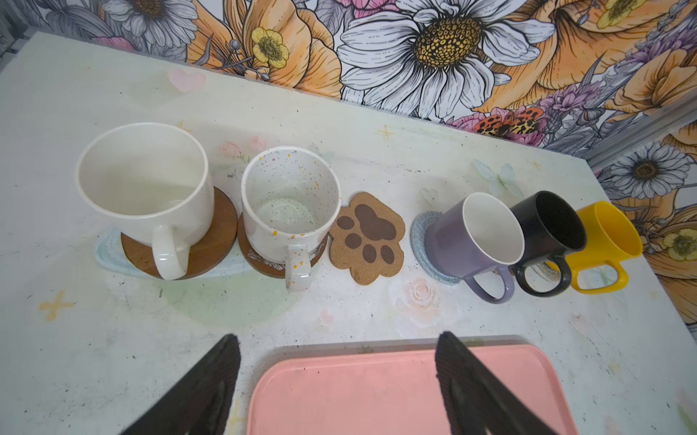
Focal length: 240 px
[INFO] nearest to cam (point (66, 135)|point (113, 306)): point (113, 306)
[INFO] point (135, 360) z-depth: 21.8 cm
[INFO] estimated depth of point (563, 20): 38.1 cm
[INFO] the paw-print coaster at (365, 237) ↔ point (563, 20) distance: 44.6 cm
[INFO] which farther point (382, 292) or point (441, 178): point (441, 178)
